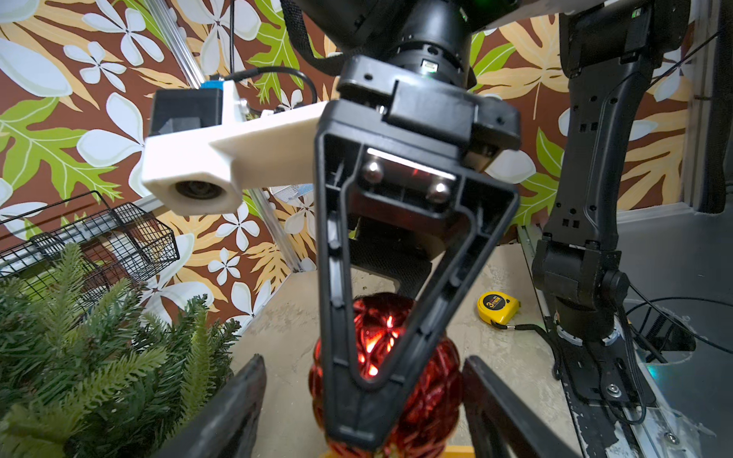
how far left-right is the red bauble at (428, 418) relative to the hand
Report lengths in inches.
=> 0.8 inches to the right
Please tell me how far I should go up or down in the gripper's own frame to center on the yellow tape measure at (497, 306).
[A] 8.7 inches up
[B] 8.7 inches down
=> [B]
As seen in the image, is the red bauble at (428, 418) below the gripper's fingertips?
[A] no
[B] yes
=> [B]
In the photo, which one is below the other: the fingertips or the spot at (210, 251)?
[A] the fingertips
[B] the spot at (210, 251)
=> [A]
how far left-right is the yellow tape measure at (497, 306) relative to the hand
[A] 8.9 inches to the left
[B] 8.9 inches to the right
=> [B]
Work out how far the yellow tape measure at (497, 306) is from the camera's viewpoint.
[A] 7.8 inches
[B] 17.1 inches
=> [B]
